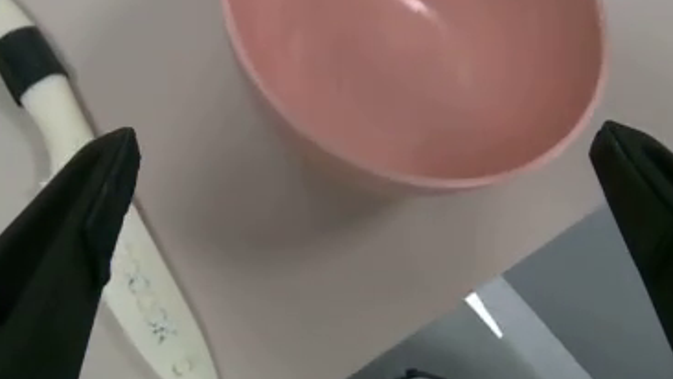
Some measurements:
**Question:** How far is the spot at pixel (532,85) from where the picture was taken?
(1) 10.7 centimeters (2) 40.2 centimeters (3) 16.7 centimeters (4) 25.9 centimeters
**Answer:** (4)

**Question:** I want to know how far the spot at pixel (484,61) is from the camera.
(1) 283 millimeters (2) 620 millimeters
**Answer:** (1)

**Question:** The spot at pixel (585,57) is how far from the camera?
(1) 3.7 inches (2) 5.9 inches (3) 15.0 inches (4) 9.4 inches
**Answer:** (4)

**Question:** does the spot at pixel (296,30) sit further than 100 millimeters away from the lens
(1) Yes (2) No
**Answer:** (1)

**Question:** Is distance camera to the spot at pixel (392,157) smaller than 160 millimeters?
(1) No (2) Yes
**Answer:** (1)

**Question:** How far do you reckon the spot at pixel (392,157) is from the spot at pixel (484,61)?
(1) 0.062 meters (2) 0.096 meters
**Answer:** (1)

